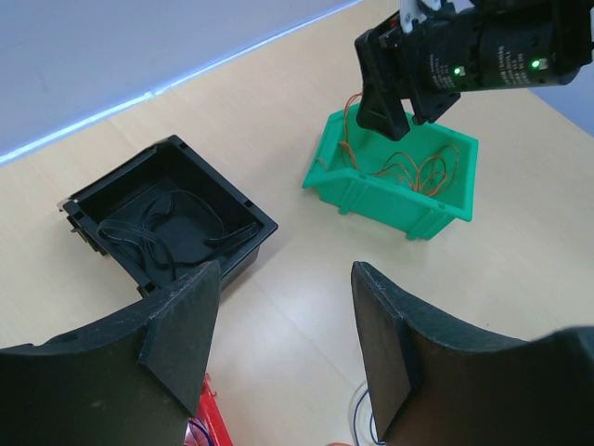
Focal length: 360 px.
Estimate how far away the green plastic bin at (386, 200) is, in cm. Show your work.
Actual size ≈ 18.5 cm
Edges: (320, 143), (473, 200)
Size in pixels = √((473 - 320)² + (200 - 143)²) = 163 px
Depth = focal length × actual size / size in pixels = 360 × 18.5 / 163 = 40.9 cm
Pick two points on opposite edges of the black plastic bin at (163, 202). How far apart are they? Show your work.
Actual size ≈ 11.8 cm
Edges: (124, 268), (215, 171)
Size in pixels = √((215 - 124)² + (268 - 171)²) = 133 px
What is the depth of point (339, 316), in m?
0.383
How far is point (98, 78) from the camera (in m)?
0.410
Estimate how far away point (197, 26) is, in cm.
45.4
